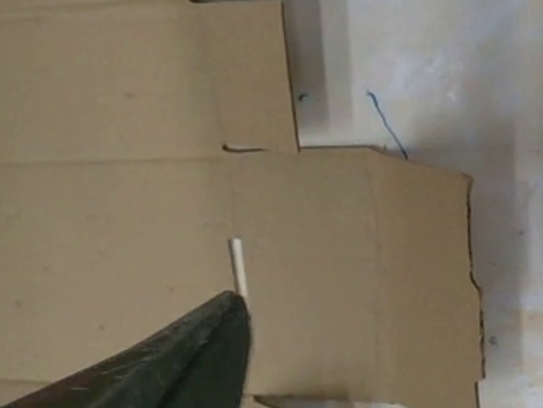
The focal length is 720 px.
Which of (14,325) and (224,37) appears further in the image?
(14,325)

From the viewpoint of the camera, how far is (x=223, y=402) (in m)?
0.134

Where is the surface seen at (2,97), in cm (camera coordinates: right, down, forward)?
(-9.2, -3.8, 28.2)

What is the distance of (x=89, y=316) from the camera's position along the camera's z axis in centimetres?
29.4

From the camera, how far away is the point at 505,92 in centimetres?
20.6

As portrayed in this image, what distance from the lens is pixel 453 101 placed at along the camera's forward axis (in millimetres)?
214

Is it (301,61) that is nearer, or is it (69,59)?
(301,61)

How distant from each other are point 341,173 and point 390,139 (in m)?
0.020

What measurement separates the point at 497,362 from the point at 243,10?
0.458ft

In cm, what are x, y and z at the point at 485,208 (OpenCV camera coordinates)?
(6.7, 0.1, 21.8)

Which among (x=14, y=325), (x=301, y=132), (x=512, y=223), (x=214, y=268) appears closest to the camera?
(x=512, y=223)

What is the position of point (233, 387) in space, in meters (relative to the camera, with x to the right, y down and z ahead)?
(-0.006, 0.035, 0.141)

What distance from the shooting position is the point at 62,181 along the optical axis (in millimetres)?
281

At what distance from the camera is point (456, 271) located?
7.53 inches

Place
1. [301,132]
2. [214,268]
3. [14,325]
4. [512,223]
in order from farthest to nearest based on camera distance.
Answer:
[14,325], [214,268], [301,132], [512,223]

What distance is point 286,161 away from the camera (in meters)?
0.242

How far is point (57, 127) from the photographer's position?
10.86 inches

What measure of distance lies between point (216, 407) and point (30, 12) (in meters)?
0.183

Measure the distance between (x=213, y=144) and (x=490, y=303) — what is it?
106mm

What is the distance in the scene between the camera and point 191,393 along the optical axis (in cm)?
11.6

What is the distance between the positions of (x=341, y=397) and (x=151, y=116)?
0.117m

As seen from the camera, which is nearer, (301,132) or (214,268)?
(301,132)

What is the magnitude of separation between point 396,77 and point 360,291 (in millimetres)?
73
